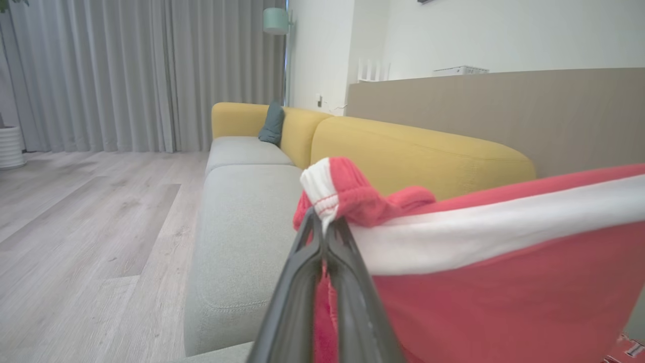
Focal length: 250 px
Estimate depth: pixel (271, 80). Maybe 340.6 cm.
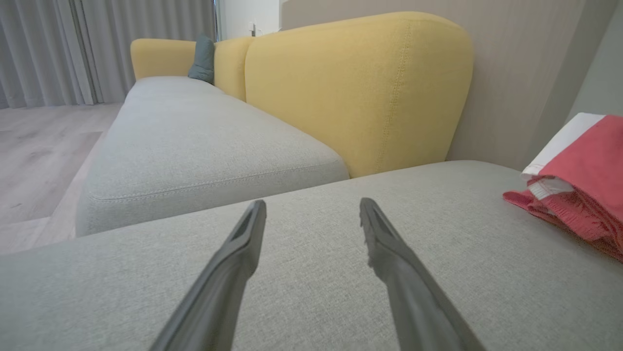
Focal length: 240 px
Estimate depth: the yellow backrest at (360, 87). Maybe 59.0 cm.
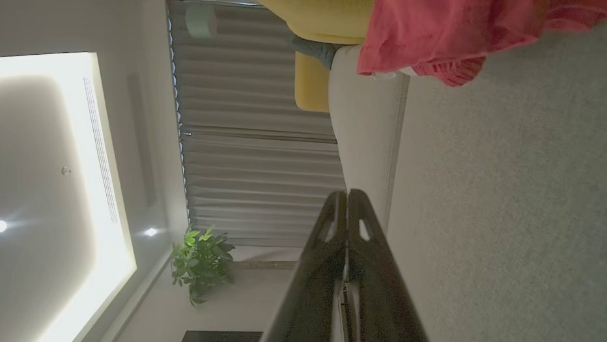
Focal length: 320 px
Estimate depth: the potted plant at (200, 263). Maybe 371.2 cm.
